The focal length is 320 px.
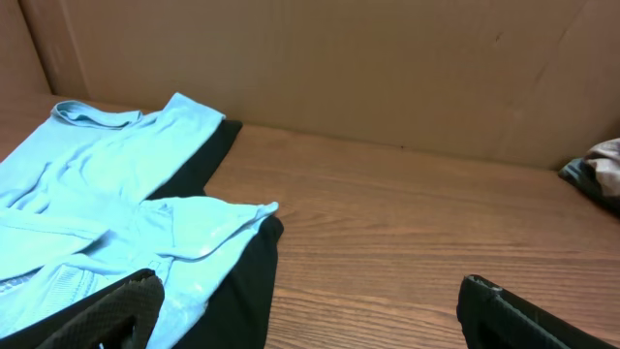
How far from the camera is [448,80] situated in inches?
21.25

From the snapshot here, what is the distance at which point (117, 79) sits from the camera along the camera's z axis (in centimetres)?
58.5

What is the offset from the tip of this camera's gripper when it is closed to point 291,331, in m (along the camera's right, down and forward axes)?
(-0.016, 0.095, 0.165)

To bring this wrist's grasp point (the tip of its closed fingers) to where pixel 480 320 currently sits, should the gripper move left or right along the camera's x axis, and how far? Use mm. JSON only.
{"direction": "right", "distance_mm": 47}

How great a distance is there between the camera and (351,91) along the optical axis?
56.3 centimetres

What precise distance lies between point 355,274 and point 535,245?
0.861 feet

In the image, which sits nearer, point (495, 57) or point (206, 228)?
point (206, 228)

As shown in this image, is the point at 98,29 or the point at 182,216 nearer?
the point at 182,216

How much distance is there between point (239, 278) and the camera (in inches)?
11.11

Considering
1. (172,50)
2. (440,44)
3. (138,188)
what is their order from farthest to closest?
(172,50), (440,44), (138,188)

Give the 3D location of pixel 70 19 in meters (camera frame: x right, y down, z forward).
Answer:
(-0.411, -0.265, 0.531)

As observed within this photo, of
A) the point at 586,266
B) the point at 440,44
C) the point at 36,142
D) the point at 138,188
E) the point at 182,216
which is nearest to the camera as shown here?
the point at 182,216

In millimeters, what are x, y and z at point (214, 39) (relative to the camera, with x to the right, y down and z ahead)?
(-162, -228, 526)

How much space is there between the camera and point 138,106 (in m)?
0.614

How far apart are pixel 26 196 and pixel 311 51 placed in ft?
1.398

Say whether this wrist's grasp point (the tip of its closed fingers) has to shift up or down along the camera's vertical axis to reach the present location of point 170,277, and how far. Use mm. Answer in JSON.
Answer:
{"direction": "down", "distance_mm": 53}

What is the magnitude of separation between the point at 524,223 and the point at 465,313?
44.5 cm

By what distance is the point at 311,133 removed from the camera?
2.031 ft

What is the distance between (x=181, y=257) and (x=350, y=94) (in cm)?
40.5

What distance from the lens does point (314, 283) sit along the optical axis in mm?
306

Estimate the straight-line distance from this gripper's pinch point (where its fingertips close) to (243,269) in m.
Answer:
0.212

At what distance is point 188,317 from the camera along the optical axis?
243 mm

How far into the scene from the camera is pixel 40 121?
1.658 feet

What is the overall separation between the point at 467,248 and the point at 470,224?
0.191 ft

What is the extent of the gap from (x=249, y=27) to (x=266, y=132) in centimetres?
18.2

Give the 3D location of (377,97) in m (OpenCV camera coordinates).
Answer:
(0.119, -0.140, 0.566)
